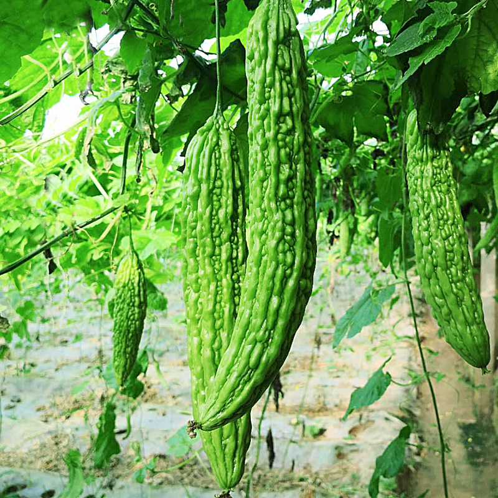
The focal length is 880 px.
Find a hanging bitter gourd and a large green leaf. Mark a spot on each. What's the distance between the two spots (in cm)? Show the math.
Hanging bitter gourd: pixel (213, 276), depth: about 64.2 cm
Large green leaf: pixel (208, 92), depth: about 81.3 cm
Offset in the image plane: about 16.5 cm
Depth offset = 81.3 - 64.2 = 17.1 cm
Total distance = sqrt(offset in the image plane^2 + depth offset^2) = sqrt(16.5^2 + 17.1^2) = 23.8 cm
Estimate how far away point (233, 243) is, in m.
0.650
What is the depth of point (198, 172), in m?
0.655
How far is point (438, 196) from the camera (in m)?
0.767
